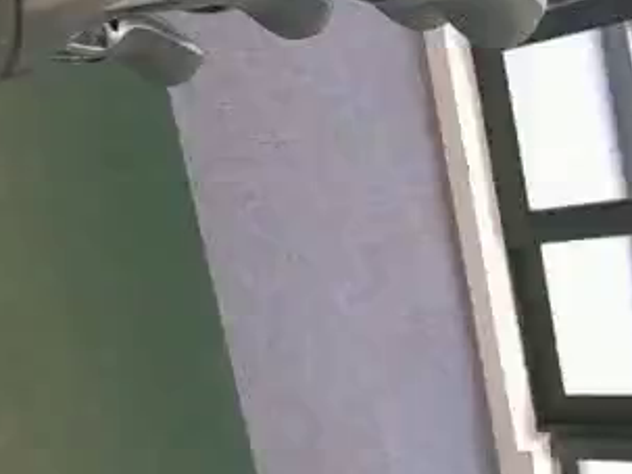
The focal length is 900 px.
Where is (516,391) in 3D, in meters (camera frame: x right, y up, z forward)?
(0.565, -0.438, 2.536)

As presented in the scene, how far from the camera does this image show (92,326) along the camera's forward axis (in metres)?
0.57

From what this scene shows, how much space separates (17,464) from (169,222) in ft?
0.67

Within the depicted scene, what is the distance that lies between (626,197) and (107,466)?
220.3 centimetres

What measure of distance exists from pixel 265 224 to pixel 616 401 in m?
1.32

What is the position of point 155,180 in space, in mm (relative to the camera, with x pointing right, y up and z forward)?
(-115, 40, 634)

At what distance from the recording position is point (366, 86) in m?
2.19

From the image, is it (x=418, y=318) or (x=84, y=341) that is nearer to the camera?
(x=84, y=341)

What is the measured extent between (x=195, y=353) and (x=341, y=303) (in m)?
1.35

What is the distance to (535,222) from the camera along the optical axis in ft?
8.56

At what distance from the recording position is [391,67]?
228.9 cm

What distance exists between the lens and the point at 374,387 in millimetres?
2052

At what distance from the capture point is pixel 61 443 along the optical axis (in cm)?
54.1

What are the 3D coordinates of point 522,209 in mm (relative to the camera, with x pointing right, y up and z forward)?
(596, 78, 2604)

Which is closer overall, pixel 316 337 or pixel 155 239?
pixel 155 239

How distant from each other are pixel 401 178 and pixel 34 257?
1772mm

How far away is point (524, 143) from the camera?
2601mm

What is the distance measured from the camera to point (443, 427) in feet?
7.49

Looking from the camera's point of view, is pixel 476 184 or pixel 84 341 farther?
pixel 476 184

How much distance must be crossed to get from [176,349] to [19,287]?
0.14 meters

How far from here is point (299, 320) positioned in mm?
1860
